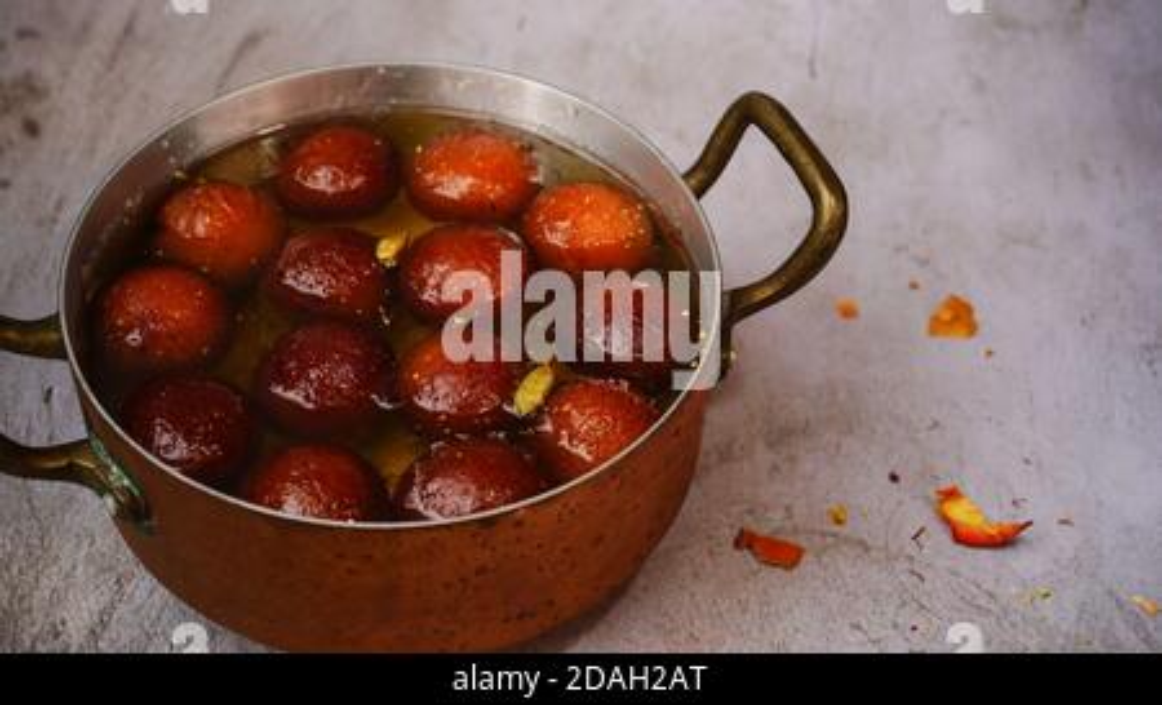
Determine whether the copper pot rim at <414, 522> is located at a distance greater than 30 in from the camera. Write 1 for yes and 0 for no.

0

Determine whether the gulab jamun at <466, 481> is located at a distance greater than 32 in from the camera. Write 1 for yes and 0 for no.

0

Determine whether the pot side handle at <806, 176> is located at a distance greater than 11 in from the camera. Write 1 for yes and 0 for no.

1

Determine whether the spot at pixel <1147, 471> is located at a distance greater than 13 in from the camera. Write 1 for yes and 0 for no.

1

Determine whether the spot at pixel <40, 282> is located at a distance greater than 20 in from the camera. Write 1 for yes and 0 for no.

1

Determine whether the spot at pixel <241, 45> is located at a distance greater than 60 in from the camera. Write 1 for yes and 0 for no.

0

